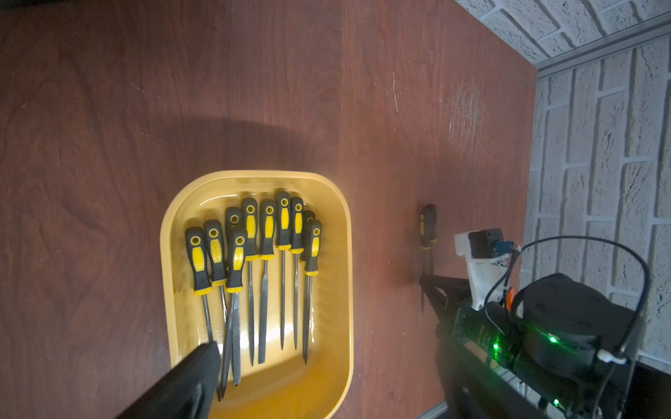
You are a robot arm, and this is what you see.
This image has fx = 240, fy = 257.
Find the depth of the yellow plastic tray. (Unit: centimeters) 27.4 cm
